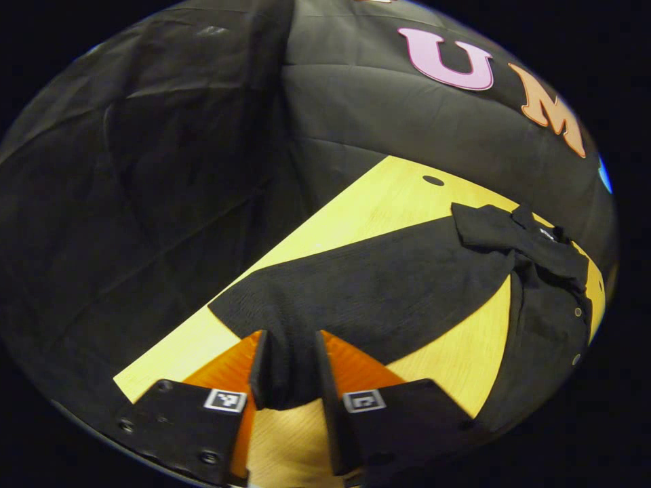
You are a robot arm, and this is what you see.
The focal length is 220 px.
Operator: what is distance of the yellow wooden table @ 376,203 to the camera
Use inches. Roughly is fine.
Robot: 12 inches, roughly.
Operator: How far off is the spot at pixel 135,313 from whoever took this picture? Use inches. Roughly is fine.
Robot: It's roughly 11 inches from the lens.
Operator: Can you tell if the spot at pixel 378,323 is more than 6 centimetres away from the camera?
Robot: yes
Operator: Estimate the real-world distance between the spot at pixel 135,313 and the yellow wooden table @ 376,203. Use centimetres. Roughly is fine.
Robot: ~51 centimetres
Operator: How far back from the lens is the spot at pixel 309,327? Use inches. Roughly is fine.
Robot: The spot at pixel 309,327 sits about 5 inches away.
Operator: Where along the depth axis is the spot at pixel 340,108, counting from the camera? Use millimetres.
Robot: About 546 millimetres.
